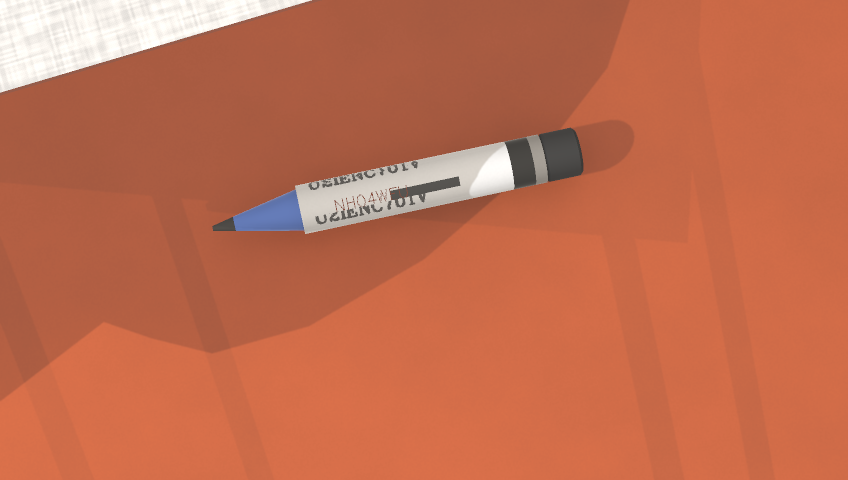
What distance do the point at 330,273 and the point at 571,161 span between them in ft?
0.30

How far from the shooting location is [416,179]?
643 millimetres

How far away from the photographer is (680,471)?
0.63m

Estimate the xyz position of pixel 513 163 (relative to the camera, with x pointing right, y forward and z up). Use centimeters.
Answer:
(3.1, 64.4, 2.6)

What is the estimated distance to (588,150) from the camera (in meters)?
0.66

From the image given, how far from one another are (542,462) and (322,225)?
0.360 ft

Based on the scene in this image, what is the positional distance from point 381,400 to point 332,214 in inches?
2.58

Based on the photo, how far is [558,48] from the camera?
674 millimetres

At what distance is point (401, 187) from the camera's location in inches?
25.28

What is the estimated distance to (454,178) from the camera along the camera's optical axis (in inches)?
25.32

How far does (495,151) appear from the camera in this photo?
2.120 feet

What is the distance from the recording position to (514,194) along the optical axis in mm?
659

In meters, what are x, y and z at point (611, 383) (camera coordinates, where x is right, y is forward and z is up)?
(0.064, 0.640, -0.049)

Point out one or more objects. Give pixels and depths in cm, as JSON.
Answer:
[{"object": "marker", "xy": [417, 185], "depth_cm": 64.2}]

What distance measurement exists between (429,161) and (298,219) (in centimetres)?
4.9
